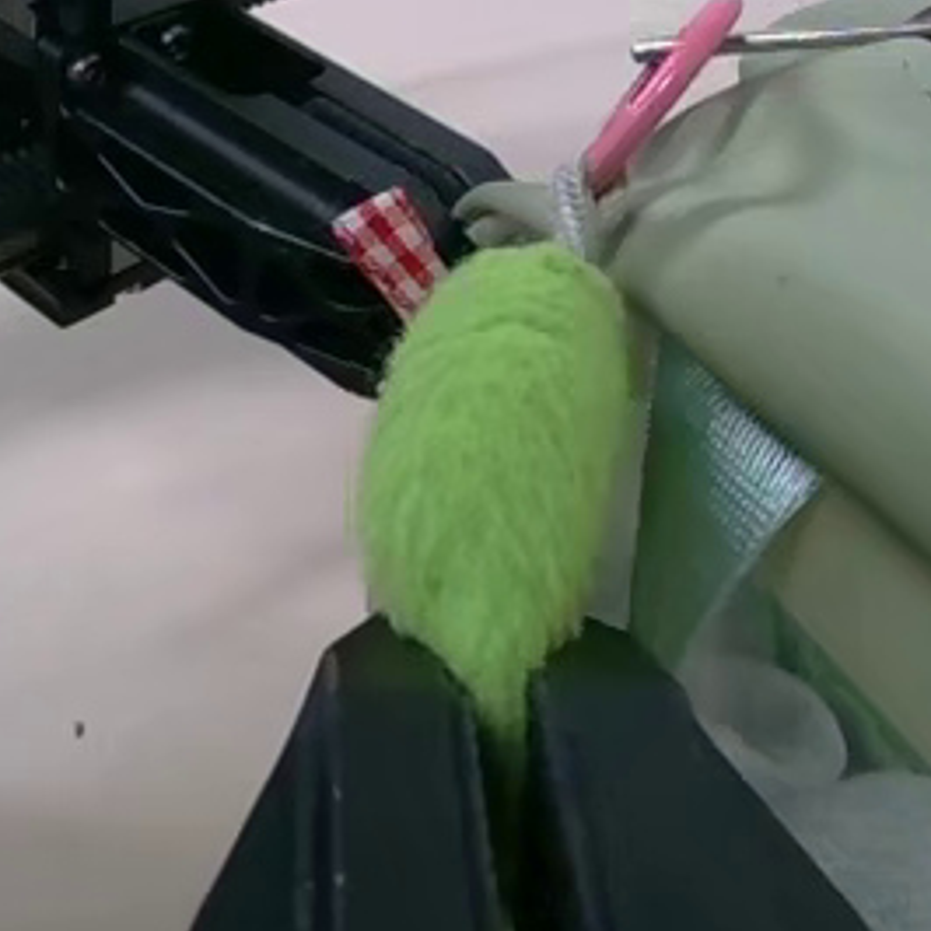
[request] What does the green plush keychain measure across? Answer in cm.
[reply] Looks like 1.7 centimetres.
